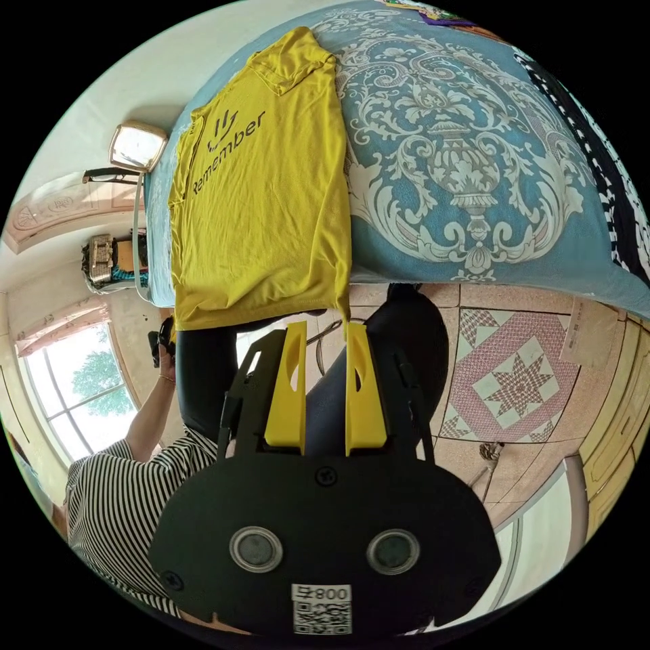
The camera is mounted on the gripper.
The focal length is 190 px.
sensor-to-spot at pixel [460, 280] distance	23.0 centimetres
closer one (the spot at pixel [399, 275], the spot at pixel [397, 186])	the spot at pixel [397, 186]
further back: the spot at pixel [254, 254] or the spot at pixel [464, 270]	the spot at pixel [254, 254]
the spot at pixel [347, 172] depth from viewpoint	20.2 centimetres
the spot at pixel [267, 286] observed depth	34.4 centimetres
3D dist the spot at pixel [347, 172] to the spot at pixel [399, 275]	16.1 centimetres
dist the spot at pixel [267, 286] to the spot at pixel [254, 254]	6.4 centimetres
